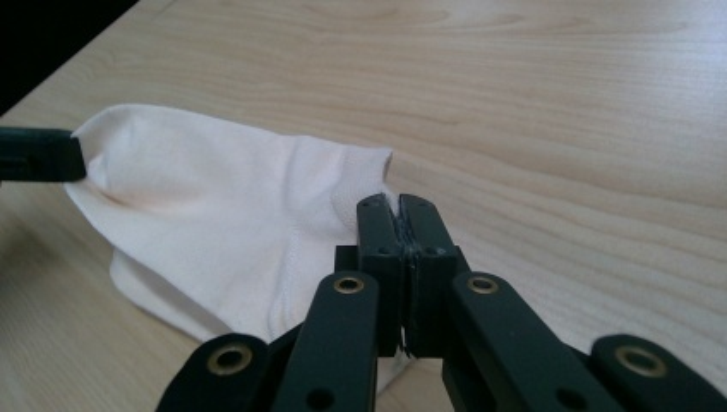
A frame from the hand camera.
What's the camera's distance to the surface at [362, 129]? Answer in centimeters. Maybe 22.2 cm.
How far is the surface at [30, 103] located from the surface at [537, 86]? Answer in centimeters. They're about 49.4 cm apart.
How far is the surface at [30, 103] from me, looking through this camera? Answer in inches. 15.6 in.
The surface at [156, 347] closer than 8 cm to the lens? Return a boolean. false
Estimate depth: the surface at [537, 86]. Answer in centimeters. Estimated at 20.0 cm.
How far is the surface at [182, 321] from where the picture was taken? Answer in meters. I'd estimate 0.185 m.
